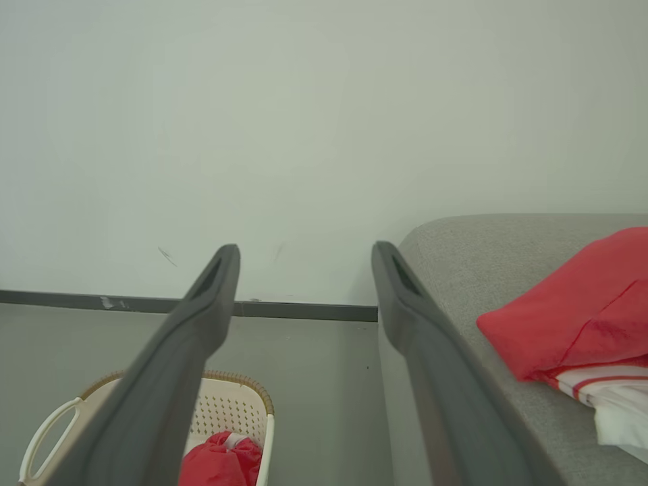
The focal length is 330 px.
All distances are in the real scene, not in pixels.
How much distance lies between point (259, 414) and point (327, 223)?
33.4cm

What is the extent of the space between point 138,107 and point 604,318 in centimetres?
62.5

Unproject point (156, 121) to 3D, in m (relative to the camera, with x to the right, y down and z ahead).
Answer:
(-0.281, -0.206, 0.531)

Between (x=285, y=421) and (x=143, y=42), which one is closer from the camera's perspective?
(x=143, y=42)

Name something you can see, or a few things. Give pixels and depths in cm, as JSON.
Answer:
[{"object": "basket", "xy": [234, 405], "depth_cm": 48.7}, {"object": "red garment", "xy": [612, 298], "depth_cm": 21.1}]

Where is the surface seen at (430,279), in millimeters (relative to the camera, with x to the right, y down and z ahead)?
(118, 40, 383)

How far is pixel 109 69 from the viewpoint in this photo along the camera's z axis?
48.9cm

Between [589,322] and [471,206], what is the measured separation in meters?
0.403

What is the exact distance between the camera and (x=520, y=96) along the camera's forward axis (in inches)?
19.31

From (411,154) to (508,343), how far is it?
367 mm

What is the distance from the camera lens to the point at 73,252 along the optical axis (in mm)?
693

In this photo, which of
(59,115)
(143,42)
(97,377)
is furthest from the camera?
(97,377)

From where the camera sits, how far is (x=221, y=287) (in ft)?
0.273

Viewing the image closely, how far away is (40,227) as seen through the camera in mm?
661

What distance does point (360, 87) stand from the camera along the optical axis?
19.41 inches

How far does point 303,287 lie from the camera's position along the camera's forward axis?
70.8cm

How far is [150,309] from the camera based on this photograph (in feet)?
2.517

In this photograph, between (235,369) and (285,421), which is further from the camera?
(235,369)
